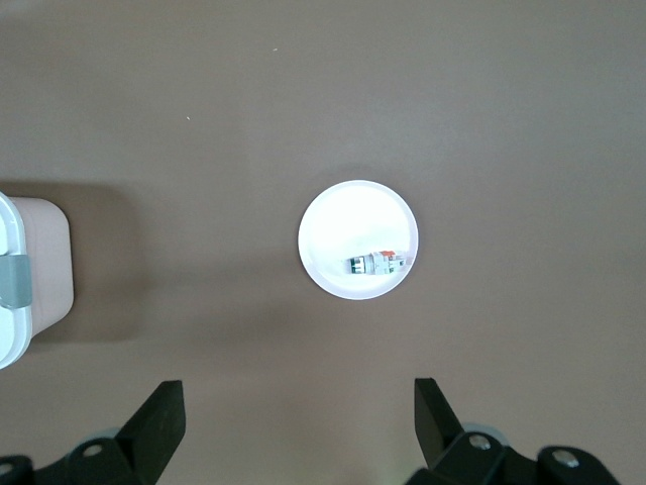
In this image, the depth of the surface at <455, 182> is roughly 60.9cm.
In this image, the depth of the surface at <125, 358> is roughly 64.0cm.
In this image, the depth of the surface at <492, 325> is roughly 63.7cm.
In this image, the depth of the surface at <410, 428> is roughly 65.7cm.
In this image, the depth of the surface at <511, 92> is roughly 59.3cm.
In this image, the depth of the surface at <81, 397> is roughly 64.7cm.
